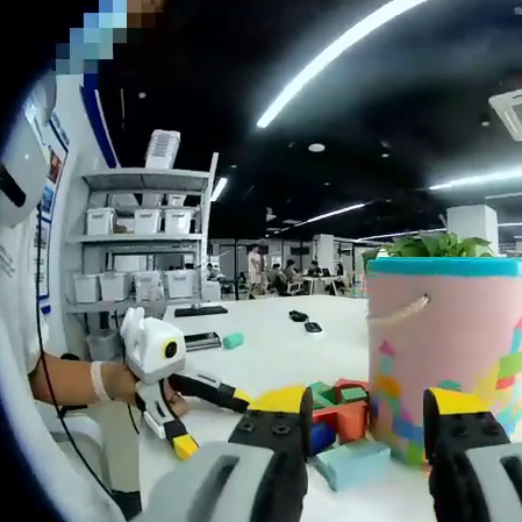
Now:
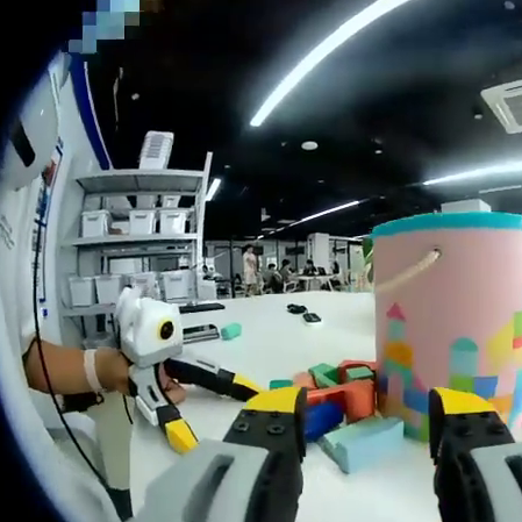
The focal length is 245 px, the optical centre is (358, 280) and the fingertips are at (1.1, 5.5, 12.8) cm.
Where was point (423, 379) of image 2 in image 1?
[411, 412]
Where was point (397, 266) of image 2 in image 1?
[389, 305]
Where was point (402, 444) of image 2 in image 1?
[389, 468]
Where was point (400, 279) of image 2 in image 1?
[391, 319]
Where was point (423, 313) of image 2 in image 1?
[413, 352]
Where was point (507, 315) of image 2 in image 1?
[493, 358]
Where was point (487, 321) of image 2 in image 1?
[474, 363]
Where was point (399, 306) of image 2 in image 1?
[390, 344]
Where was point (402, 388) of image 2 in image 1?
[392, 416]
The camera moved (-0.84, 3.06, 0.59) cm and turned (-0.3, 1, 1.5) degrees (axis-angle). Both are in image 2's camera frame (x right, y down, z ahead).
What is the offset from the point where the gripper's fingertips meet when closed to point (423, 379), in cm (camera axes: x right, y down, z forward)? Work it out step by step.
Same point in image 1: (411, 412)
Lens distortion: too large to triangulate
Depth by eye: about 18.1 cm
Right of the camera: about 5.2 cm
Down from the camera: about 8.0 cm
From the fingertips = (right, down, depth) - fingertips = (5.2, 8.0, 18.1) - (1.1, 5.5, 12.8) = (4.1, 2.5, 5.3) cm
Between the fingers? no
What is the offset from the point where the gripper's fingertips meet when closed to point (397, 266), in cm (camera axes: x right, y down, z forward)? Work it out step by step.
Same point in image 1: (389, 305)
Lens distortion: small
Without the rotation = (389, 305) rotated by (0.3, -1, -1.5) degrees = (385, 303)
Parallax in y = 303 - 266 = 37 px
Pixels from centre = 303 - 280 = 23 px
Depth = (focal length * move down - pixels from centre * move ahead) / parallax = (245 * 3.06 - 23 * 0.59) / 37 = (749.7 - 13.57) / 37 = 736.13 / 37 = 19.9 cm
Right of the camera = (x - centre x) * depth / focal length = (397 - 358) * 19.9 / 245 = 3.2 cm
Down from the camera = (y - centre y) * depth / focal length = (266 - 280) * 19.9 / 245 = -1.1 cm
From the fingertips = (right, down, depth) - fingertips = (3.2, -1.1, 19.9) - (1.1, 5.5, 12.8) = (2.1, -6.6, 7.1) cm
Between the fingers? no
